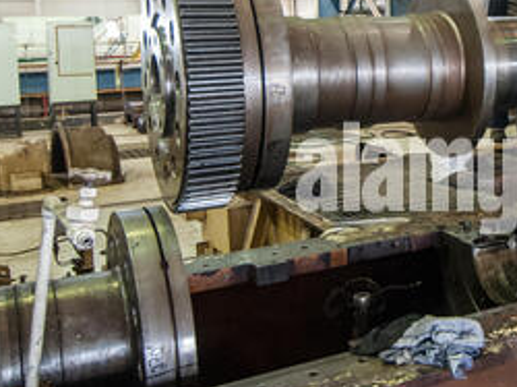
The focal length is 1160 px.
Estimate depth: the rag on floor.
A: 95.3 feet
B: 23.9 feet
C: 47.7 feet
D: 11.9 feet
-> D: 11.9 feet
